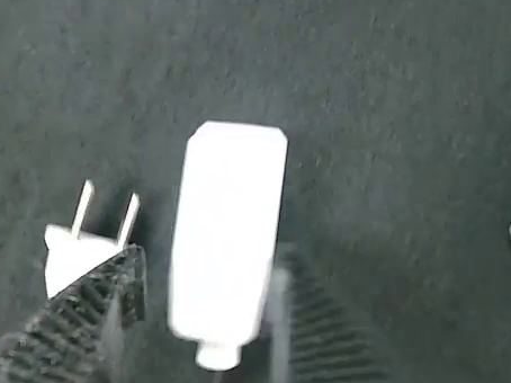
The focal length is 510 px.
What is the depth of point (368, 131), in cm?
15.0
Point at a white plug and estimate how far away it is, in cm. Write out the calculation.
Pixel: (232, 178)
Endpoints: (207, 368), (239, 124)
Apparent span = sqrt((239 - 207)**2 + (368 - 124)**2) = 246 px
Actual span ~ 6.2 cm
Depth = focal length * actual span / apparent span = 510 * 6.2 / 246 = 12.9 cm
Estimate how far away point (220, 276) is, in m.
0.125
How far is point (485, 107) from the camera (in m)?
0.150
